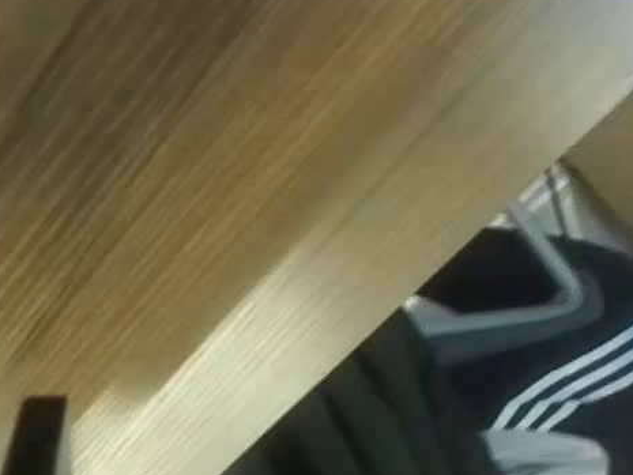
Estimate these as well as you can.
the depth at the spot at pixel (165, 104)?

19 centimetres

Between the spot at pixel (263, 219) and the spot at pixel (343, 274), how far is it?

5 centimetres

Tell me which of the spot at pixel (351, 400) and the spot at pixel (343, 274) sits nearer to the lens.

the spot at pixel (343, 274)

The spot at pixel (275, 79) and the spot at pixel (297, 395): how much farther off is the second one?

12 centimetres

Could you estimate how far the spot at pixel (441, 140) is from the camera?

24 centimetres

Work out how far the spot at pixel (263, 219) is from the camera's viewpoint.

23 centimetres

